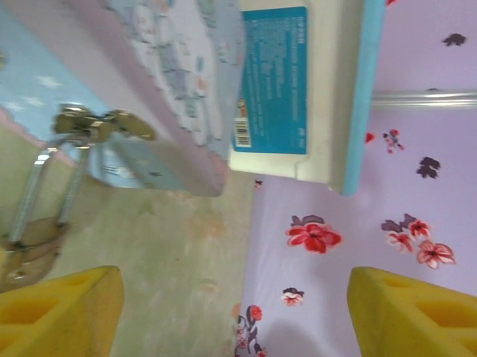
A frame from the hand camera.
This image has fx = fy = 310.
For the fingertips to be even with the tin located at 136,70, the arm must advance 2.5 cm.
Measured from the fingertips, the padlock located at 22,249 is 8.2 cm away.
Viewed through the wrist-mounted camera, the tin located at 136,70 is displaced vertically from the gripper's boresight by 5.2 cm up.
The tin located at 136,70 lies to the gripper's left.
